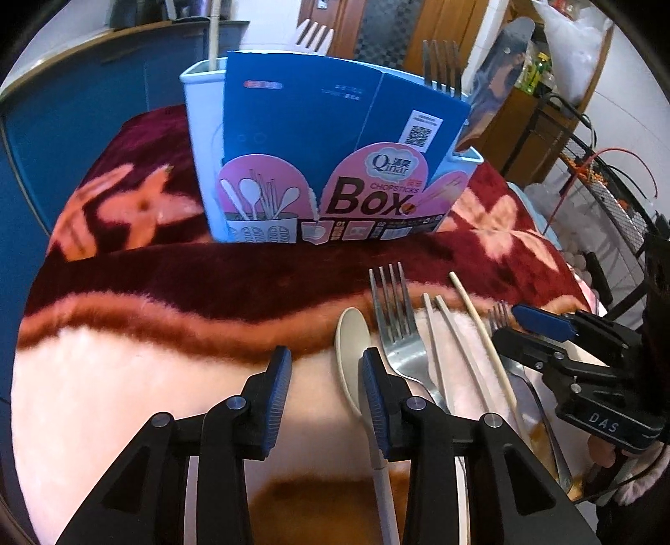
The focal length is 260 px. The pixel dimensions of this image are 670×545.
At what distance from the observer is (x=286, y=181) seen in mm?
120

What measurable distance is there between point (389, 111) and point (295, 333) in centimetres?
11.8

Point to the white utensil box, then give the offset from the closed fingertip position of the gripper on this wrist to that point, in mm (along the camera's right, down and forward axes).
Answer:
[201,146], offset (-63, -104, -27)

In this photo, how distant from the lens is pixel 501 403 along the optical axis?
0.410 ft

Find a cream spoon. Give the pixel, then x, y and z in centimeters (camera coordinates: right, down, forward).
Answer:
[351, 343], at (1.1, 2.9, 13.0)

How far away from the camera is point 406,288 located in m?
0.14

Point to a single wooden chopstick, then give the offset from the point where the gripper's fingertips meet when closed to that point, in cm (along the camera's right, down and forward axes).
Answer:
[487,337], offset (10.6, -0.1, 1.7)

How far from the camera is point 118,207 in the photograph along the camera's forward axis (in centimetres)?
16.1

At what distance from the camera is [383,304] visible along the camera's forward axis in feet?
0.46

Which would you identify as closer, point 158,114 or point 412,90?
point 412,90

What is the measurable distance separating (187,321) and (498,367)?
19.1 cm

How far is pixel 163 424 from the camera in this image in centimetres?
6.0

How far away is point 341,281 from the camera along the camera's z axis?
15.2cm

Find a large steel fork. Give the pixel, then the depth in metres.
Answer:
[393,318], 0.137 metres

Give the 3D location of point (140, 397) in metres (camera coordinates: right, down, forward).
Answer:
(-0.095, 0.056, 0.096)

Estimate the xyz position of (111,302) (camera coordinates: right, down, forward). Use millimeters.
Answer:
(-134, 10, 117)

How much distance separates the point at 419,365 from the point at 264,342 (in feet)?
0.27

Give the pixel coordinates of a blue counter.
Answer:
[83, 125]

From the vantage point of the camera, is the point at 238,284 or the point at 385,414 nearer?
the point at 385,414

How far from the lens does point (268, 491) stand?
8.7 centimetres

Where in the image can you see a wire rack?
(607, 201)

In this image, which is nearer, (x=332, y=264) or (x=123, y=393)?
(x=123, y=393)
